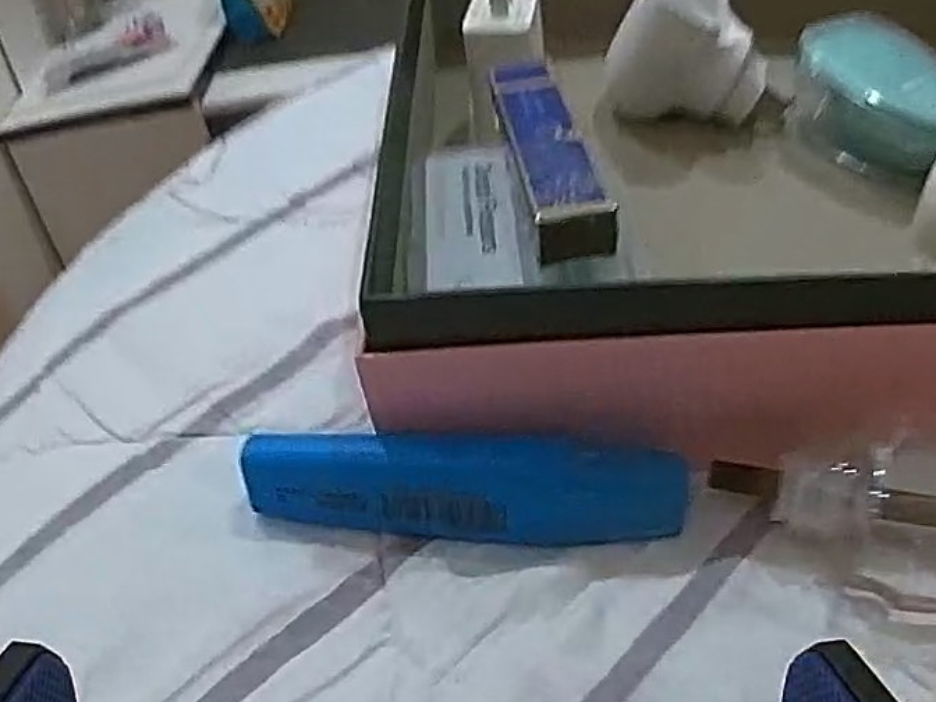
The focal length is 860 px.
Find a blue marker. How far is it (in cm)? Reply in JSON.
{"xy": [453, 486], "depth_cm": 18.9}
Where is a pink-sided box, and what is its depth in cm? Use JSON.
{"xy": [770, 311], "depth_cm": 16.6}
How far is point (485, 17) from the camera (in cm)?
26.9
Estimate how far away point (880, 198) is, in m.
0.26
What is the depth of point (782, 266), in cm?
24.1
